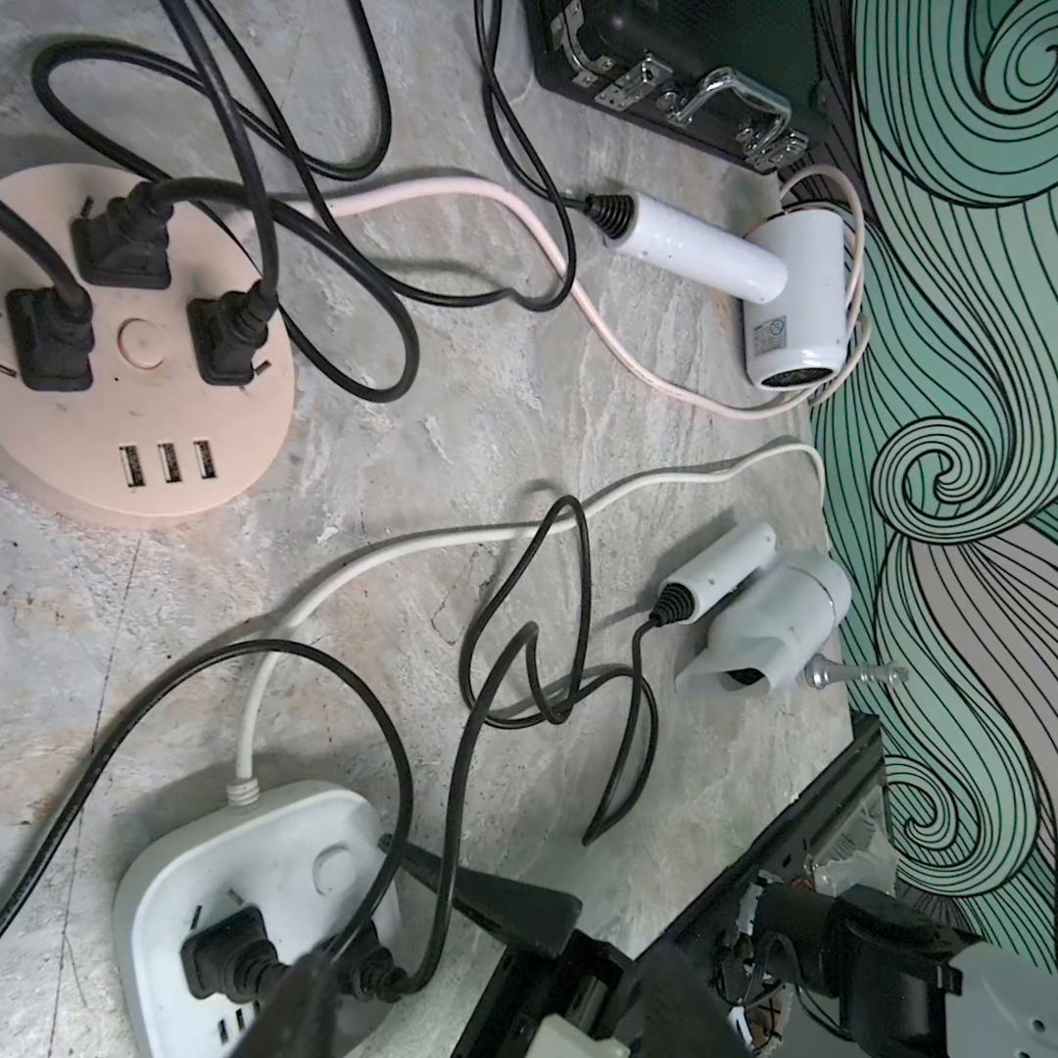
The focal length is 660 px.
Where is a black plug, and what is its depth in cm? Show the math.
Pixel: (120, 242)
Edges: (120, 287), (121, 196)
Size in the image = sqrt((121 - 120)^2 + (287 - 196)^2) = 91 px
Physical size: about 2.9 cm
Distance from the camera = focal length * physical size / size in the image = 660 * 2.9 / 91 = 21.0 cm
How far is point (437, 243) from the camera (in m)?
0.34
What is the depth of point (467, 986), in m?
0.33
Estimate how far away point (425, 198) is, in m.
0.34
